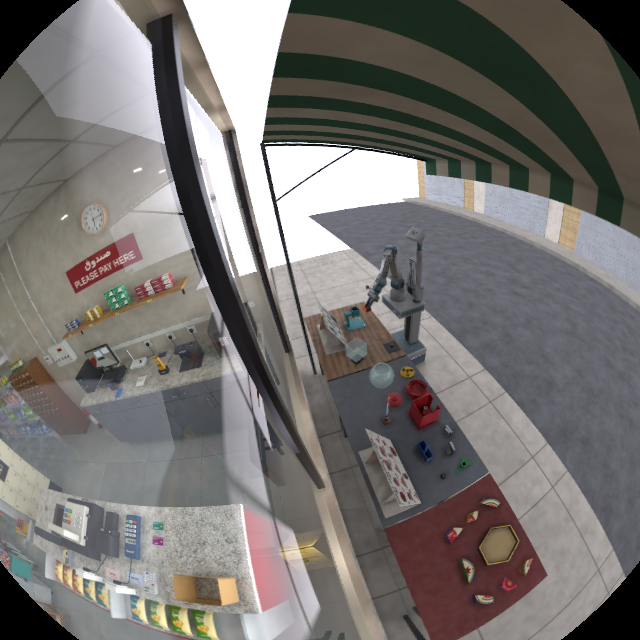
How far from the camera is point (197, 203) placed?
0.388 metres

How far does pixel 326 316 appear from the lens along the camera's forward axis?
1.980m

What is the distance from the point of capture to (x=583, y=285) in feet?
10.473

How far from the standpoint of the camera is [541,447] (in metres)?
1.400

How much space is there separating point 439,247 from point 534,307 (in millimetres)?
3075

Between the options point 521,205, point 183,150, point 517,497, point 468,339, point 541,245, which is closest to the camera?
point 183,150

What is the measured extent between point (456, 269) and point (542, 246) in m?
4.070

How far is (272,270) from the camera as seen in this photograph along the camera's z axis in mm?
5760

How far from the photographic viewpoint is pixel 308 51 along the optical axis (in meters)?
0.283

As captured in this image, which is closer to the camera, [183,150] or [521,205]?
[183,150]

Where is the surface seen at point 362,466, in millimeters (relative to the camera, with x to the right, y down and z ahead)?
(229, 791, 1125)

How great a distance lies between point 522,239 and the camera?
18.293ft

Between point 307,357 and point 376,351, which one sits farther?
point 307,357

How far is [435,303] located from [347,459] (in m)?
2.796

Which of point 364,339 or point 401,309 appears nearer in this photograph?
point 364,339

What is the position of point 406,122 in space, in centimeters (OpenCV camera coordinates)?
(38.6, -88.1, 77.5)

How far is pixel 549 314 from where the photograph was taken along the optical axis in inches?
110.32

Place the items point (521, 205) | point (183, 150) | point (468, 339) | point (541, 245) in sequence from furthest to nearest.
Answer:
point (521, 205) > point (541, 245) > point (468, 339) > point (183, 150)

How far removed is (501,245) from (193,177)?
24.950ft

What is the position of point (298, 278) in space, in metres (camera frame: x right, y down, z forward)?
(-0.461, -0.889, 5.111)

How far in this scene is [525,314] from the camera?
9.673 feet

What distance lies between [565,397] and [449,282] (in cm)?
292.5

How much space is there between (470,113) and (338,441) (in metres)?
2.452
